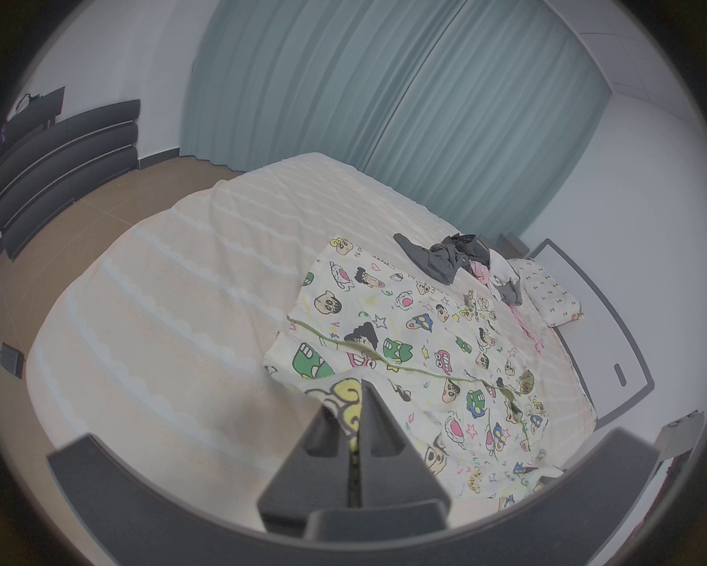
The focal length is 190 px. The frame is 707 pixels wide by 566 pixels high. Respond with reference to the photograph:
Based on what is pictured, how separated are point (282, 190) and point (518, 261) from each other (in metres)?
1.70

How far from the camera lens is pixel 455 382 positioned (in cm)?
27.5

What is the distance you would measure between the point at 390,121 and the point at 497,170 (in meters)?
0.97

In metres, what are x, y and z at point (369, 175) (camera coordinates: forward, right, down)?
(1.345, 0.130, -0.826)

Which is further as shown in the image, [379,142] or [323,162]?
[379,142]

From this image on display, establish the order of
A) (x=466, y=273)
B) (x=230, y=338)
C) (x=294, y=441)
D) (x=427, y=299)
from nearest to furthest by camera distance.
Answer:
(x=294, y=441) → (x=230, y=338) → (x=427, y=299) → (x=466, y=273)

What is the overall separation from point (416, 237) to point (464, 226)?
1299 millimetres

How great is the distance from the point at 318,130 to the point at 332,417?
1614mm

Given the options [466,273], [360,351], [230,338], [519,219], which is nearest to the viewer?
[230,338]

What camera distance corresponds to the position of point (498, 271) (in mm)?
692

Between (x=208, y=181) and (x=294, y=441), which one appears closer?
(x=294, y=441)

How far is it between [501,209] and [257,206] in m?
1.98

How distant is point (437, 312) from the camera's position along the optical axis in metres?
0.39

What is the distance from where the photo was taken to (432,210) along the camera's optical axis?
4.943 feet

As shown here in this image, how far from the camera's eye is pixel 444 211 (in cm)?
150.9

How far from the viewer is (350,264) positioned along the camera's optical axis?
1.207ft

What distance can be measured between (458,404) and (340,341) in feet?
0.70

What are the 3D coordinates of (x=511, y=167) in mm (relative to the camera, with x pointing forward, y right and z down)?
(1150, 1334, -972)

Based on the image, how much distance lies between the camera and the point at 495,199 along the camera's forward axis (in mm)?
1371

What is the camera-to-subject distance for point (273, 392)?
0.543ft

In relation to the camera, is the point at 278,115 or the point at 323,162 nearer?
the point at 323,162

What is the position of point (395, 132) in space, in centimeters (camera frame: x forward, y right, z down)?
(112.8, 30.7, -107.0)

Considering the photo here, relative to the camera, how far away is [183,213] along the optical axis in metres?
0.27
